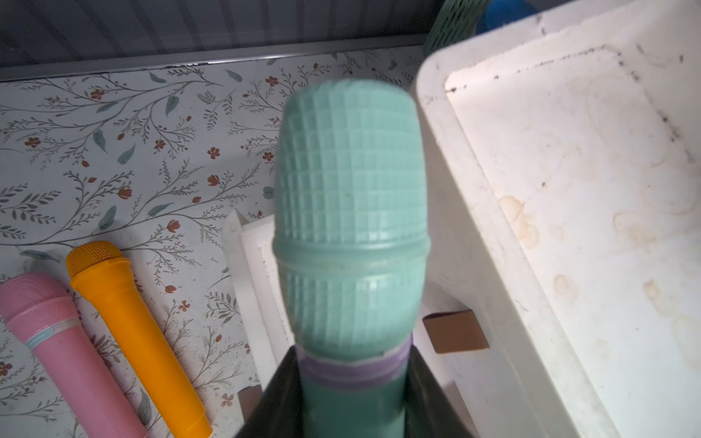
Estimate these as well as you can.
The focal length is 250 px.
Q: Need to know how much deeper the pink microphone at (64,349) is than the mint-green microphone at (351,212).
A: Roughly 185mm.
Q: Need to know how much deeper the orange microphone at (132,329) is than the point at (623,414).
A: Roughly 143mm.
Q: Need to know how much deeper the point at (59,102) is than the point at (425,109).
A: Roughly 208mm.
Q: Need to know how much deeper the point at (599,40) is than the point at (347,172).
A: Roughly 109mm.
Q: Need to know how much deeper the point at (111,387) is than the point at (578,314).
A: Roughly 128mm.
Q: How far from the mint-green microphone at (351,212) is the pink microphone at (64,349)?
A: Roughly 361mm.
